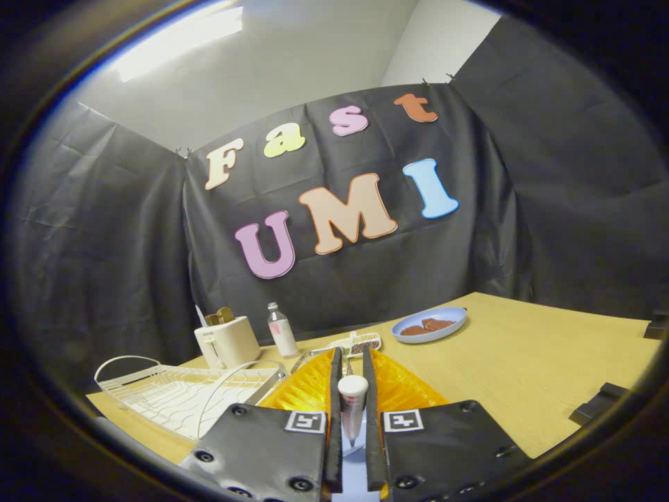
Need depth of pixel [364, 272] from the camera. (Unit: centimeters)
94.2 cm from the camera.
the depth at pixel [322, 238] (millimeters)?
It's 988 mm away.
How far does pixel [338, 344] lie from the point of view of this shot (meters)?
Maybe 0.606 m.
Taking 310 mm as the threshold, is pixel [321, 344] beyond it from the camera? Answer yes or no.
yes
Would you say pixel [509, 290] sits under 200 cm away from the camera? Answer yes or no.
yes
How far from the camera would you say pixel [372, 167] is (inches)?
About 37.9 in from the camera.
